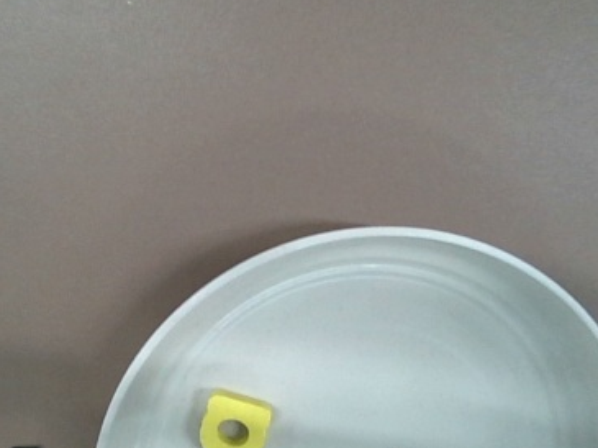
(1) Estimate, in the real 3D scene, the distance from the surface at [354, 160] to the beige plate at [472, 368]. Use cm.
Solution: approximately 8.9 cm
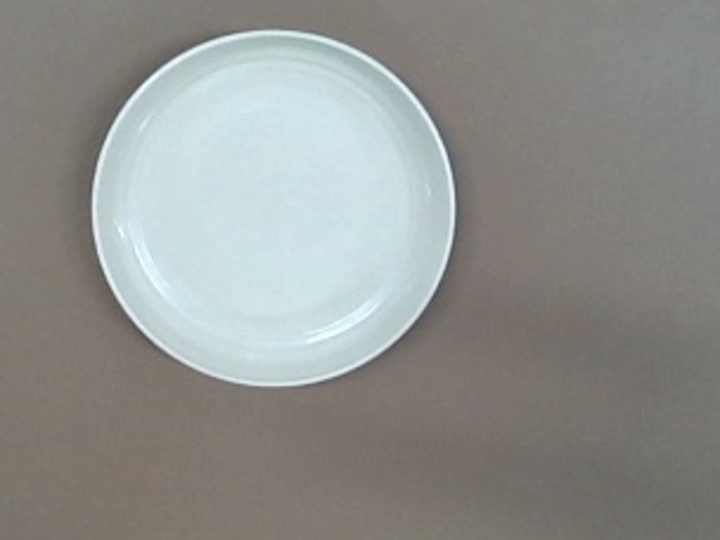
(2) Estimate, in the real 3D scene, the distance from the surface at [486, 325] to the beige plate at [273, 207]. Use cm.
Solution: approximately 14.4 cm
